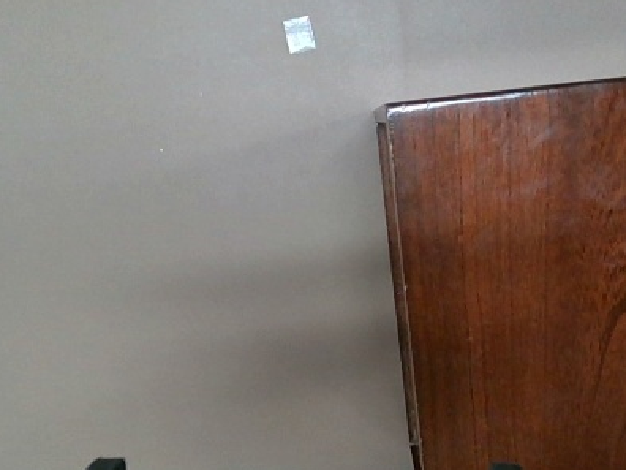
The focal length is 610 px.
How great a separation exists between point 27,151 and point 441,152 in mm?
411

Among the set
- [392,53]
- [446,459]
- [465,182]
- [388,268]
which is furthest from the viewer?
[388,268]

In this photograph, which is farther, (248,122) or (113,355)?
(113,355)

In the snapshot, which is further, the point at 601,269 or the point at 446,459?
the point at 446,459

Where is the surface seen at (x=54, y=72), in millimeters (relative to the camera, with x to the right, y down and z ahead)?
(-234, -148, 571)

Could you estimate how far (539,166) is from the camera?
359 mm

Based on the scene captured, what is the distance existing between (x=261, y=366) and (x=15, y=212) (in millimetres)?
278

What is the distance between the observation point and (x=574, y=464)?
0.394m

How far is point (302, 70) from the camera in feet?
1.835

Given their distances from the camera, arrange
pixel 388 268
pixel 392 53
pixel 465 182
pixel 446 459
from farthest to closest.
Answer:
1. pixel 388 268
2. pixel 392 53
3. pixel 446 459
4. pixel 465 182

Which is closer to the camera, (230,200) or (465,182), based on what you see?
(465,182)

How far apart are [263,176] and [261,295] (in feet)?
0.378

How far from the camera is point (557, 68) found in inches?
21.53

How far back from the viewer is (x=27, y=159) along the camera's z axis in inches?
23.13

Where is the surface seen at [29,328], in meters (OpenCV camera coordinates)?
(-0.280, 0.092, 0.619)

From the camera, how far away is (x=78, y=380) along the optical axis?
0.627 m

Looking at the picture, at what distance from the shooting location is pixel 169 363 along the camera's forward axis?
2.028 ft

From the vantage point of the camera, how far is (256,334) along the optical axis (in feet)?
1.996

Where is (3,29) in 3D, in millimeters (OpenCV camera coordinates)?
(-277, -185, 566)

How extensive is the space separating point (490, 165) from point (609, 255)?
94 millimetres

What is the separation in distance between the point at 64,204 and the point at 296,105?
0.788 ft

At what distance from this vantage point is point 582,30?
1.770 ft

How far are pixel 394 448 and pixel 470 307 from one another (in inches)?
11.94
